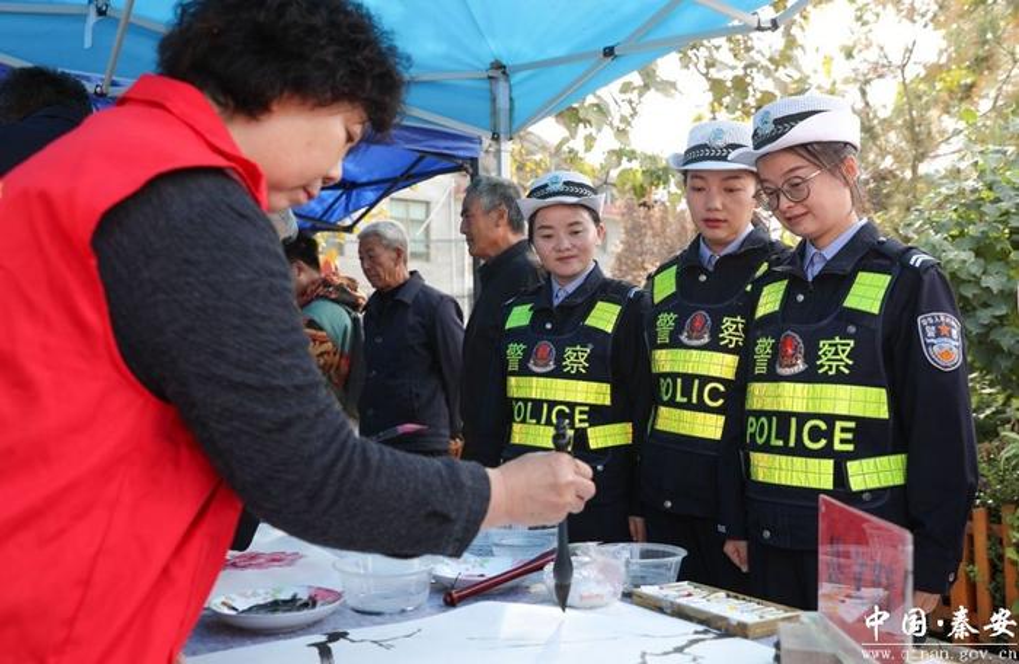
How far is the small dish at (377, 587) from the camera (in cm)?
166.8
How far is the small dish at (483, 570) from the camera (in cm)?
182.5
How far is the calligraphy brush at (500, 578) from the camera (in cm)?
173.5
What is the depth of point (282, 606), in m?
1.628
